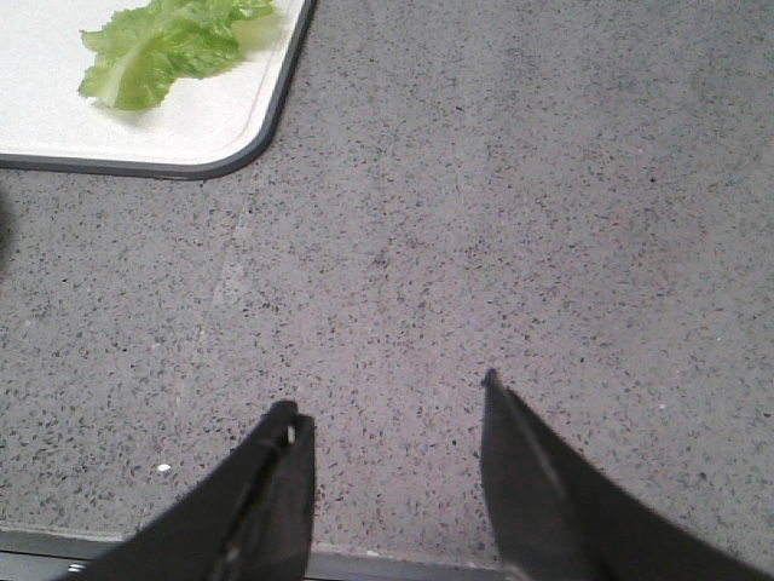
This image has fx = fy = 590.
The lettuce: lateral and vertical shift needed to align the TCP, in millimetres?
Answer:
left: 160, then up: 75
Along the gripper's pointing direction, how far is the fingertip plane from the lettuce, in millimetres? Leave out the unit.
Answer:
329
